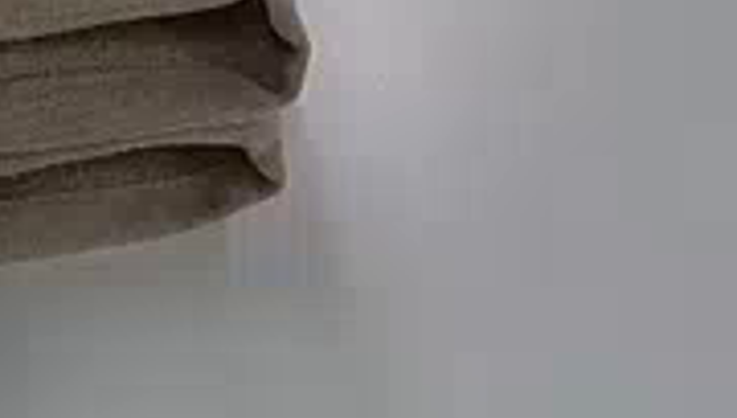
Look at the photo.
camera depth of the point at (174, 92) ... 217 mm
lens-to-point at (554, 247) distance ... 281 mm
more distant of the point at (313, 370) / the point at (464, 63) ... The point at (464, 63)
